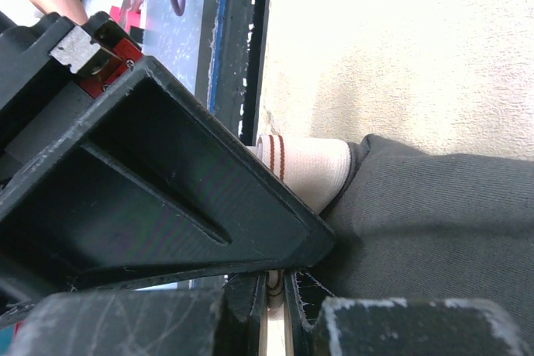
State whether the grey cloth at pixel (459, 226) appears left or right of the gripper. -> right
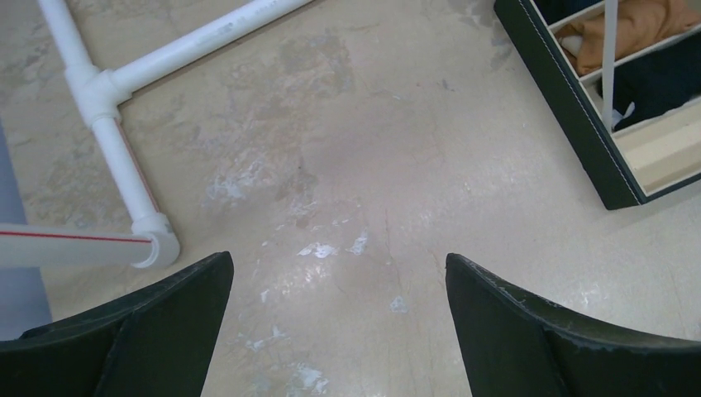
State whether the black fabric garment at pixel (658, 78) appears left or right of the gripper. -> right
